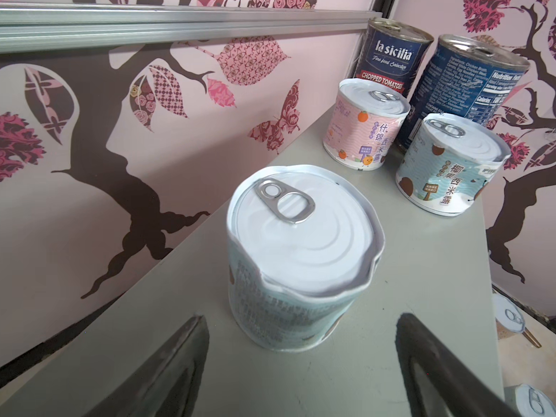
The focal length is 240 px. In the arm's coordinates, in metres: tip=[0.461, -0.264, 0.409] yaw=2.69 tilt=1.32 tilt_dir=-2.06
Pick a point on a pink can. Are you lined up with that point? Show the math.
Pink can: at (370, 110)
Where the gripper would land if it went straight down: (298, 331)
Offset right in the picture ≈ 0.064 m
Offset up in the picture ≈ 0.170 m
Picture right, in the arm's axes = (cos(yaw), sin(yaw)) = (cos(2.69), sin(2.69)) = (-0.900, 0.436)
Picture up, in the arm's axes = (-sin(yaw), cos(yaw)) = (-0.436, -0.900)
Move = offset right × picture right + offset up × picture up = 0.064 × (-0.900, 0.436) + 0.170 × (-0.436, -0.900) = (-0.132, -0.125) m
Target = tip + move = (0.461, -0.264) + (-0.132, -0.125) = (0.329, -0.389) m
Length of the move = √((-0.132)² + (-0.125)²) = 0.182 m
Lined up (within 0.02 m)? 0.182 ≥ 0.02, so no
